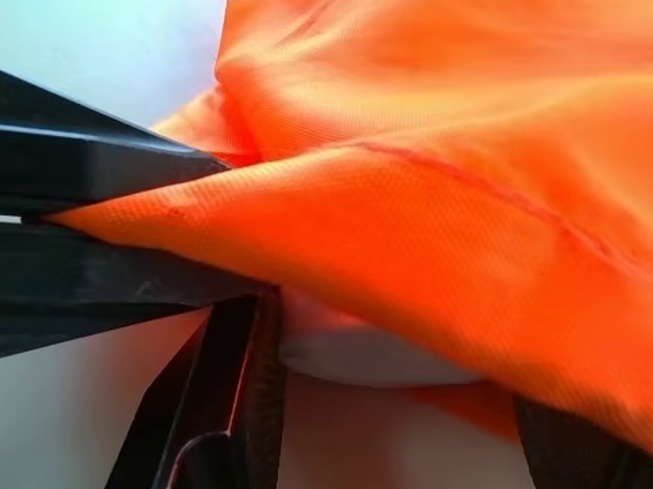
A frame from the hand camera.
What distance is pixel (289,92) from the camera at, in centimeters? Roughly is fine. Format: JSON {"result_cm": 8}
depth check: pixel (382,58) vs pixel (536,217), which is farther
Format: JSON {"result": "pixel (382,58)"}
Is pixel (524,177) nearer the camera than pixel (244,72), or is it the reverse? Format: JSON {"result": "pixel (524,177)"}
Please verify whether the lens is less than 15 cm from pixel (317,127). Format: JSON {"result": true}
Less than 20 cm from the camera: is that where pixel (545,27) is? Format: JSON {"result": true}
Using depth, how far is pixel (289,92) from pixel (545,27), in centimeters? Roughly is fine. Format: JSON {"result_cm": 5}
